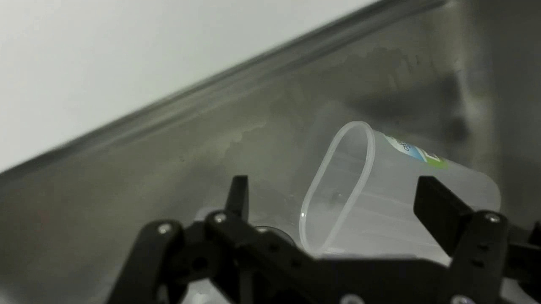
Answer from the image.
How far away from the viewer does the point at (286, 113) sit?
39.0 cm from the camera.
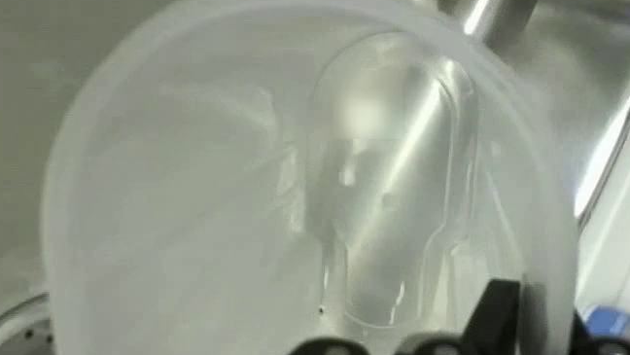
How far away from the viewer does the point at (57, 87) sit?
27.4 cm from the camera.
